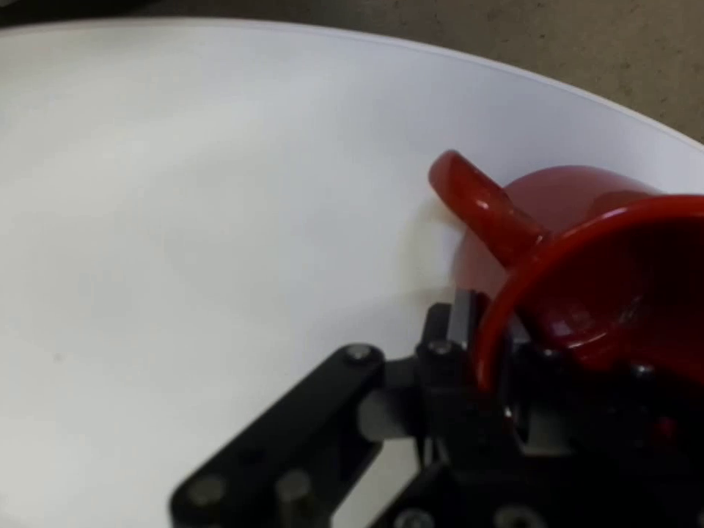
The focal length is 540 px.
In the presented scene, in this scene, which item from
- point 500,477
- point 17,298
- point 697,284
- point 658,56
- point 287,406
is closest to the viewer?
point 500,477

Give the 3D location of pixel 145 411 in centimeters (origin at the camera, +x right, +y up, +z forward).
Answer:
(-9.6, -6.9, 25.5)

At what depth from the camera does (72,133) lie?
0.207m

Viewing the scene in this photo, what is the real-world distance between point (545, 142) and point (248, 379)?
6.44 inches

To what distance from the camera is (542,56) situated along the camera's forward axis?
932 millimetres

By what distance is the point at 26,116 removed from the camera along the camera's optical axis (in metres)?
0.205

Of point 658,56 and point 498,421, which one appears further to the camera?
point 658,56

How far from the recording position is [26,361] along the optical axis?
0.806 ft

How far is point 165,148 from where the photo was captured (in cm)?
20.9

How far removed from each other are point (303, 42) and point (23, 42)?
9.8cm

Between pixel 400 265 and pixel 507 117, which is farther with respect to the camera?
pixel 400 265

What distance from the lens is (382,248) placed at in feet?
0.734

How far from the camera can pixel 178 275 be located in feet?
0.751

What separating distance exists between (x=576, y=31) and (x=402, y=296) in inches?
34.59

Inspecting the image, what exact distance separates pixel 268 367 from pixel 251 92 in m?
0.119

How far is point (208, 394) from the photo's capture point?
25.1 cm

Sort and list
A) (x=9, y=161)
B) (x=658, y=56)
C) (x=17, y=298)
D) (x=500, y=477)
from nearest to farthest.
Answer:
(x=500, y=477) < (x=9, y=161) < (x=17, y=298) < (x=658, y=56)

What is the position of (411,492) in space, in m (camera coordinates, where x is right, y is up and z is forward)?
(0.010, -0.038, 0.090)

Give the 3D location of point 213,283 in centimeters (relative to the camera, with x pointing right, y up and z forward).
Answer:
(-5.8, -0.8, 23.0)

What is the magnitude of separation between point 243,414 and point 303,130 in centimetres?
13.6

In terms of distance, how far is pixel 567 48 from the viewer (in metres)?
0.926

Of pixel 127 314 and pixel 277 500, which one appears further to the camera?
pixel 127 314
